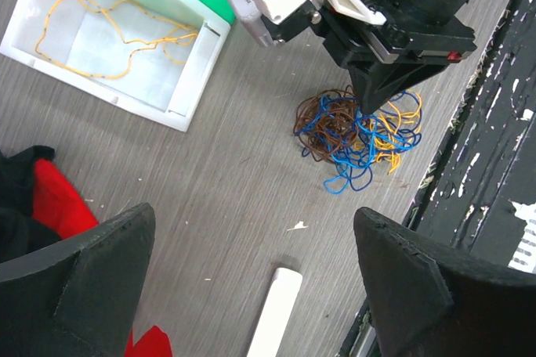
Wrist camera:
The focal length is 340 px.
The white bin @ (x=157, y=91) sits three hundred eighty-one millimetres from the camera.
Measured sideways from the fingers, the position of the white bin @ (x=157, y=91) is one hundred eleven millimetres left.
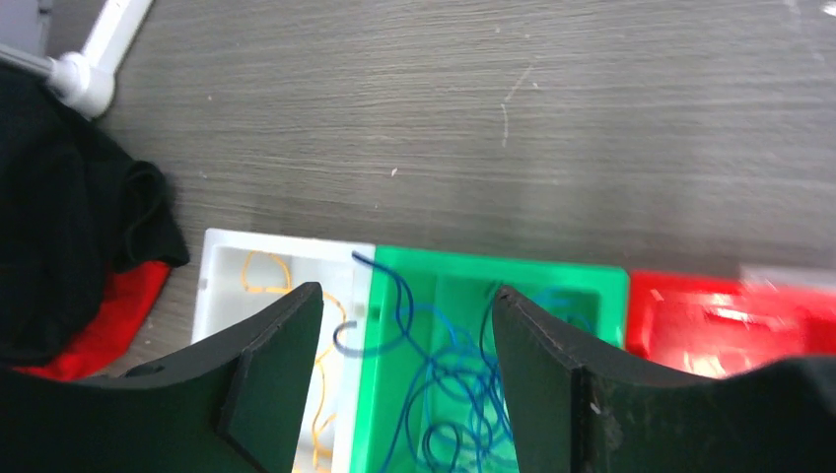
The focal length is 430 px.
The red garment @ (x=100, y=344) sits three hundred ninety-one millimetres from the camera.
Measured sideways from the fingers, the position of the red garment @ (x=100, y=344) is two hundred eighty-six millimetres left.
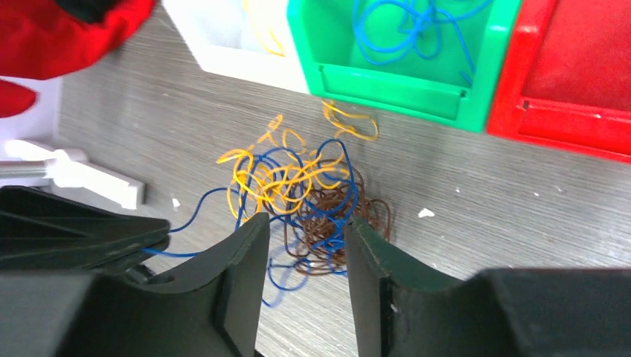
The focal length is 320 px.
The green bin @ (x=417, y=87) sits one hundred eighty-seven millimetres from the camera.
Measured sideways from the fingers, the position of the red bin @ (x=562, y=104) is one hundred twenty-two millimetres right.
